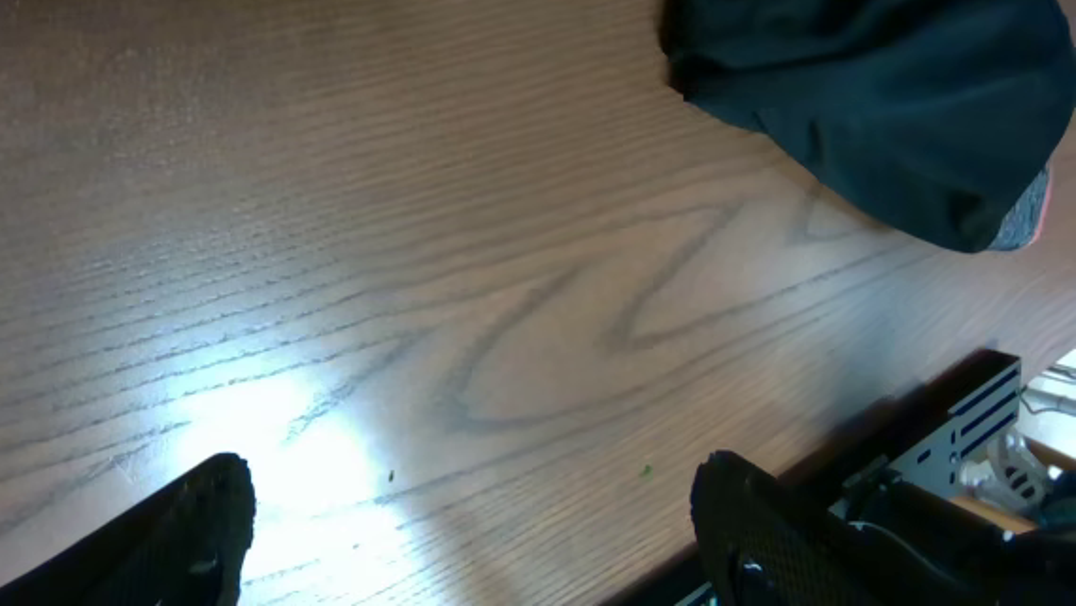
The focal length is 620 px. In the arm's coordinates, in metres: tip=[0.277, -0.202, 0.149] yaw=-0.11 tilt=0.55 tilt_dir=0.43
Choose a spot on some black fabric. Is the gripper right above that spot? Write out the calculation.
Black fabric: at (869, 40)
Going straight down, the gripper lands at: (282, 287)
Error right in the picture ≈ 0.272 m
Error up in the picture ≈ 0.106 m
Picture right, in the arm's axes = (cos(yaw), sin(yaw)) = (cos(-0.11), sin(-0.11)) = (0.994, -0.110)
Picture up, in the arm's axes = (-sin(yaw), cos(yaw)) = (0.110, 0.994)
Move = error right × picture right + error up × picture up = 0.272 × (0.994, -0.110) + 0.106 × (0.110, 0.994) = (0.282, 0.075) m
New position = tip + move = (0.277, -0.202) + (0.282, 0.075) = (0.559, -0.127) m
Length of the move = √(0.282² + 0.075²) = 0.292 m
Lined up (within 0.02 m)? 0.292 ≥ 0.02, so no
